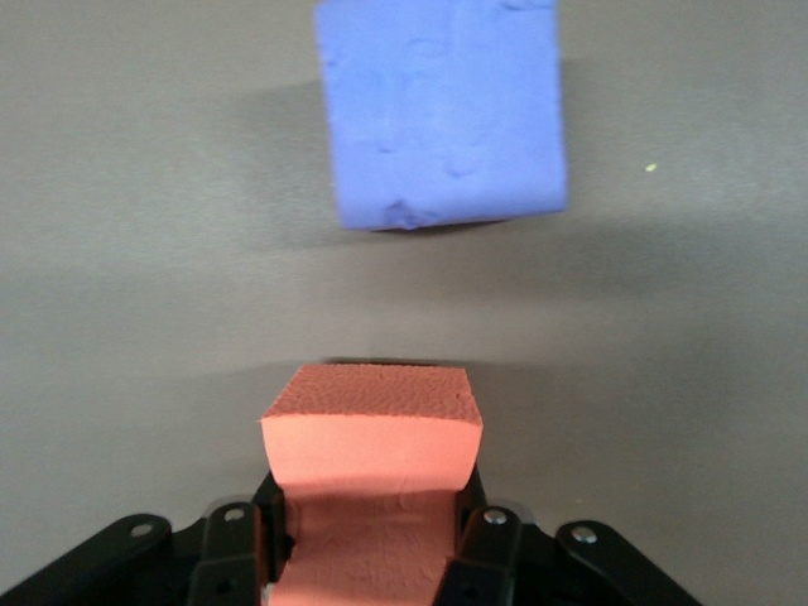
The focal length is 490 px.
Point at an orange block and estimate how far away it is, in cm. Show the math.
Location: (371, 445)
Endpoints: (280, 485), (463, 485)
Size in pixels = 463 - 280 = 183 px
Real size ≈ 5.0 cm
Distance = focal length × real size / size in pixels = 490 × 5.0 / 183 = 13.4 cm
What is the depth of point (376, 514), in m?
0.134
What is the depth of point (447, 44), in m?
0.124
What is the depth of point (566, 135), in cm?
18.3
